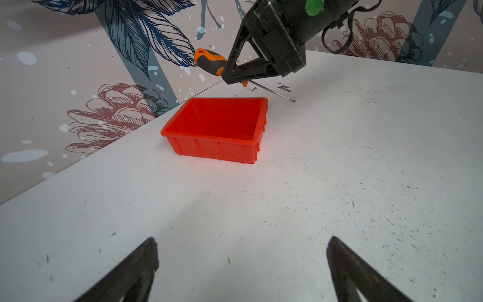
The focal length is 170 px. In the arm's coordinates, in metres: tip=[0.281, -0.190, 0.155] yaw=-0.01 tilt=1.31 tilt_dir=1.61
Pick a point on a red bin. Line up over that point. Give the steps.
Red bin: at (215, 128)
Where the gripper would land: (260, 298)
Gap right in the picture ≈ -0.081 m
Gap up in the picture ≈ 0.305 m
Picture right, in the arm's axes = (cos(yaw), sin(yaw)) = (cos(-0.01), sin(-0.01)) = (1.000, -0.010)
Picture up, in the arm's axes = (-sin(yaw), cos(yaw)) = (0.010, 1.000)
Move = gap right × picture right + gap up × picture up = -0.081 × (1.000, -0.010) + 0.305 × (0.010, 1.000) = (-0.078, 0.306) m
Goal = tip + move = (0.281, -0.190) + (-0.078, 0.306) = (0.203, 0.116) m
Distance to move = √((-0.078)² + 0.306²) = 0.316 m
Lined up to begin with (within 0.02 m)? 0.316 ≥ 0.02, so no
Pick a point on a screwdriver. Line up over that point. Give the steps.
Screwdriver: at (208, 60)
Where the gripper would land: (260, 298)
Gap right in the picture ≈ -0.033 m
Gap up in the picture ≈ 0.200 m
Picture right, in the arm's axes = (cos(yaw), sin(yaw)) = (cos(-0.01), sin(-0.01)) = (1.000, -0.010)
Picture up, in the arm's axes = (-sin(yaw), cos(yaw)) = (0.010, 1.000)
Move = gap right × picture right + gap up × picture up = -0.033 × (1.000, -0.010) + 0.200 × (0.010, 1.000) = (-0.031, 0.200) m
Goal = tip + move = (0.281, -0.190) + (-0.031, 0.200) = (0.250, 0.010) m
Distance to move = √((-0.031)² + 0.200²) = 0.202 m
Lined up to begin with (within 0.02 m)? 0.202 ≥ 0.02, so no
